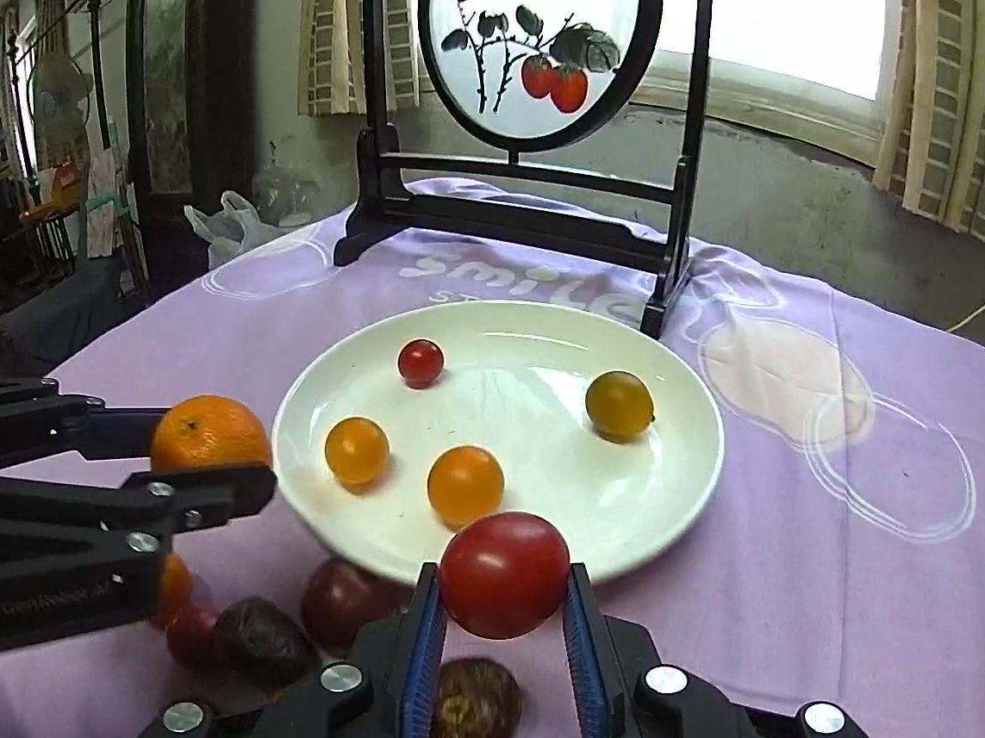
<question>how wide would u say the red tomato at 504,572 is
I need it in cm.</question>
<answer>2.8</answer>
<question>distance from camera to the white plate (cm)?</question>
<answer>37.6</answer>
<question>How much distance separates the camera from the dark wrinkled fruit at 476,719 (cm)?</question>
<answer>17.8</answer>
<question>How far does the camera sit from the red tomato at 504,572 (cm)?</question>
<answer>10.6</answer>
